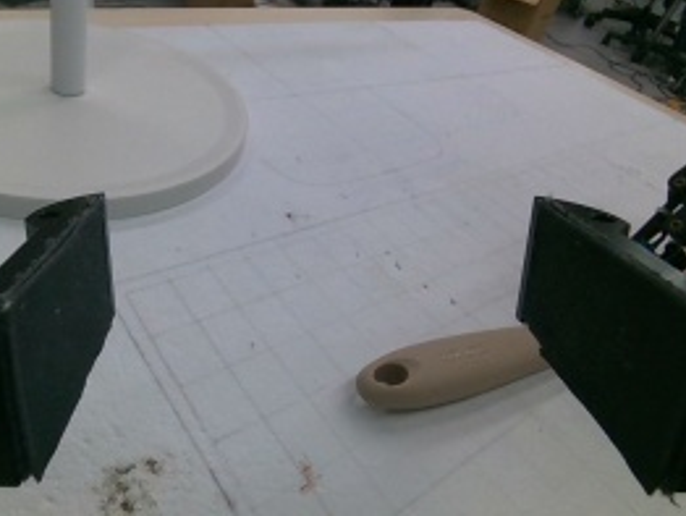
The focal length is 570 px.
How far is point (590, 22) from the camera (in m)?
3.611
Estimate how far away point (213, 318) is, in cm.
22.9
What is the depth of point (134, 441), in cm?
18.1
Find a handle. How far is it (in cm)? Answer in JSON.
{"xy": [441, 370], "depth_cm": 21.1}
